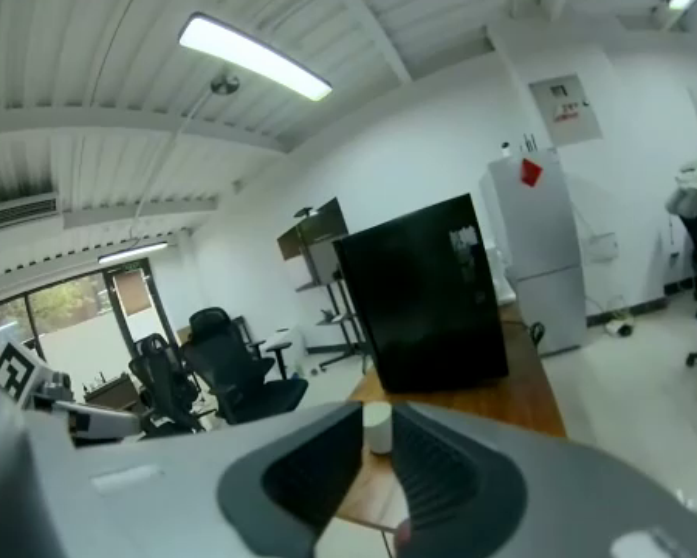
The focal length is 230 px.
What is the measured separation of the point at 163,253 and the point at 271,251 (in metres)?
3.031

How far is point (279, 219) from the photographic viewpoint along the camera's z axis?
122.83 inches

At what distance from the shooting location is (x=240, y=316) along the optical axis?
13.407 ft

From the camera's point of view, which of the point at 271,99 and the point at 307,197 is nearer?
the point at 271,99

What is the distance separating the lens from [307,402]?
6.926 ft

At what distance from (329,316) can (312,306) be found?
618mm

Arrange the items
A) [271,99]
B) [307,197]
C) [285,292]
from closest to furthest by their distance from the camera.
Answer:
[271,99] → [307,197] → [285,292]

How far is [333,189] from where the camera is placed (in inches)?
102.30

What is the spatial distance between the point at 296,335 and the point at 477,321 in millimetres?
3062

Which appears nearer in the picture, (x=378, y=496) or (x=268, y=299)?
(x=378, y=496)

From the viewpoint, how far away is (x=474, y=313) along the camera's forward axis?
0.491 metres

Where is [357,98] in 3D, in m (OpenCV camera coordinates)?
(0.050, -1.995, 2.244)

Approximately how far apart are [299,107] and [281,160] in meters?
0.827

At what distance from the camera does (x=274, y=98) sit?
201.1cm

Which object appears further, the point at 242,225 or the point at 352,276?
the point at 242,225

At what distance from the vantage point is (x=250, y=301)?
384.1cm

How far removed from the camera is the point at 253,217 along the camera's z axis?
11.182 feet

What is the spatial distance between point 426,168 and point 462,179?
351mm

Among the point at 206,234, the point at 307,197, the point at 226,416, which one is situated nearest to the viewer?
the point at 226,416

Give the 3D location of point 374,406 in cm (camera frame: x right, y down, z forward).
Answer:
(5.5, 29.5, 48.9)

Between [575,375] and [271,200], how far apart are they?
3.743 m

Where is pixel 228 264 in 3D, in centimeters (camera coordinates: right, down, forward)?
(-212.5, -27.5, 395.9)

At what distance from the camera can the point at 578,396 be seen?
919 millimetres
